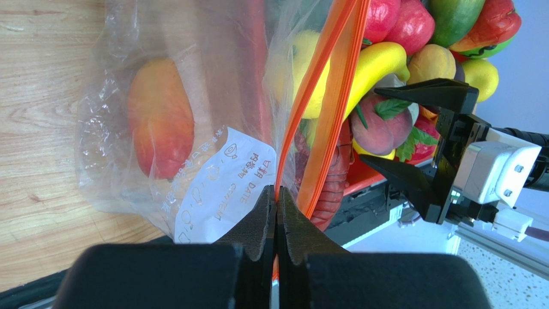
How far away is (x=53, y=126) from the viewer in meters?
0.26

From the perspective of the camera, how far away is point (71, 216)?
289 mm

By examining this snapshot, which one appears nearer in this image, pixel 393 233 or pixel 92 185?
pixel 92 185

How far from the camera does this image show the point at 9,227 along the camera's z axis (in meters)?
0.26

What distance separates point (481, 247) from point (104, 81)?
1.02 m

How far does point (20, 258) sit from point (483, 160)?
0.43m

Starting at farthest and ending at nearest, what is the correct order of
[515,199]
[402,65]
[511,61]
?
[511,61]
[402,65]
[515,199]

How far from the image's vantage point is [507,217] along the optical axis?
23.1cm

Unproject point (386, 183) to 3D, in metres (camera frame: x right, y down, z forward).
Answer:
(0.224, 0.054, 0.577)

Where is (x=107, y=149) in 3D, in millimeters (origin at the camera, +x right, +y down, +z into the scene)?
(-178, -7, 286)

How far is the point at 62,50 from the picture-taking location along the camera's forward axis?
0.25 m

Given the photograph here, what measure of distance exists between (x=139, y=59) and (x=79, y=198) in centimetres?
15.7

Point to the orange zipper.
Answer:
[331, 81]

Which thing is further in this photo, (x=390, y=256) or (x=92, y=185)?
(x=92, y=185)

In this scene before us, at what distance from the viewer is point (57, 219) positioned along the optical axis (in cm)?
28.2

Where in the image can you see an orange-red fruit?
(160, 119)

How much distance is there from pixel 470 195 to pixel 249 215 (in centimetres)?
21.2

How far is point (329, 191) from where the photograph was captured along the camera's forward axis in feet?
1.13

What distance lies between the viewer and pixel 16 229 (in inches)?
10.48
